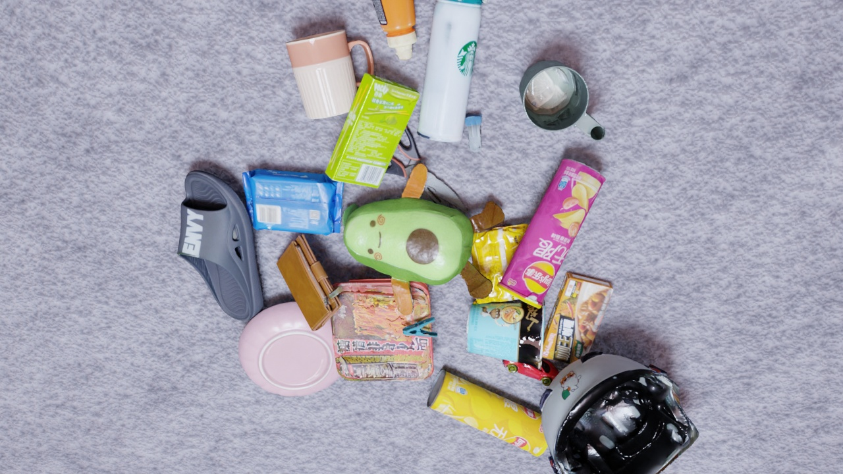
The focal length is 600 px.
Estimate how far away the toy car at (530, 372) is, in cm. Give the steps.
Edge pixels: (503, 360), (552, 379)
Actual size across the view ≈ 8.9 cm
Size in pixels = √((552 - 503)² + (379 - 360)²) = 53 px
Distance from the camera = focal length · actual size / size in pixels = 600 · 8.9 / 53 = 100.8 cm
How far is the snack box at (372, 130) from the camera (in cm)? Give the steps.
Edge pixels: (391, 81), (351, 183)
Actual size across the view ≈ 15.7 cm
Size in pixels = √((391 - 351)² + (183 - 81)²) = 110 px
Distance from the camera = focal length · actual size / size in pixels = 600 · 15.7 / 110 = 85.6 cm
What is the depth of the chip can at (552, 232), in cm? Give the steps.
Edge pixels: (587, 165), (519, 298)
Actual size across the view ≈ 21.7 cm
Size in pixels = √((587 - 519)² + (298 - 165)²) = 149 px
Distance from the camera = focal length · actual size / size in pixels = 600 · 21.7 / 149 = 87.4 cm
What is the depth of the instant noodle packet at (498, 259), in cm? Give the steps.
Edge pixels: (502, 226), (491, 302)
Actual size across the view ≈ 12.1 cm
Size in pixels = √((502 - 491)² + (302 - 226)²) = 77 px
Distance from the camera = focal length · actual size / size in pixels = 600 · 12.1 / 77 = 94.3 cm
